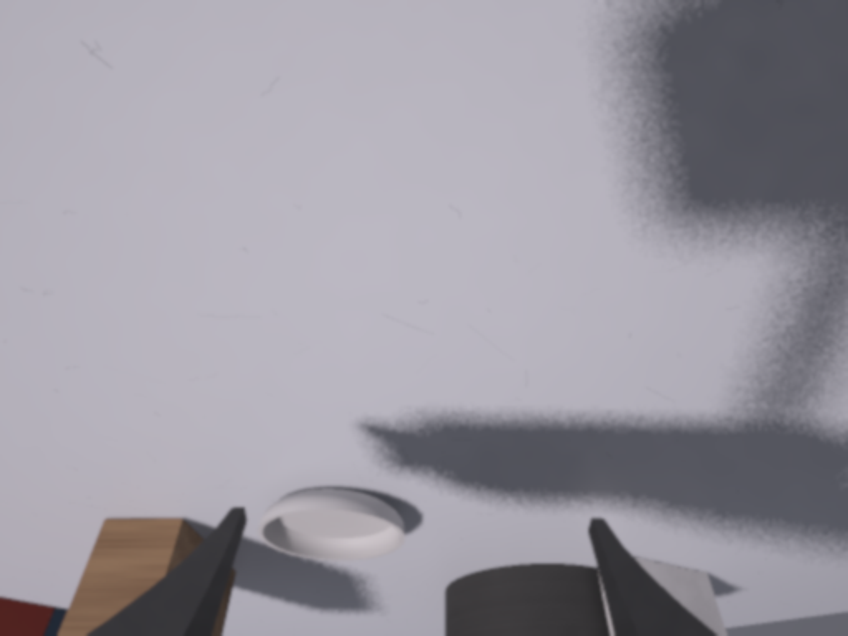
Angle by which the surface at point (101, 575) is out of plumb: 0°
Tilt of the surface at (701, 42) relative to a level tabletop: 0°
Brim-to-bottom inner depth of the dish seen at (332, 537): 0.008m
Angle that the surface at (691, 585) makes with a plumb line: 0°
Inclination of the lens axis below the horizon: 41°
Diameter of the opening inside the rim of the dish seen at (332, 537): 0.058m
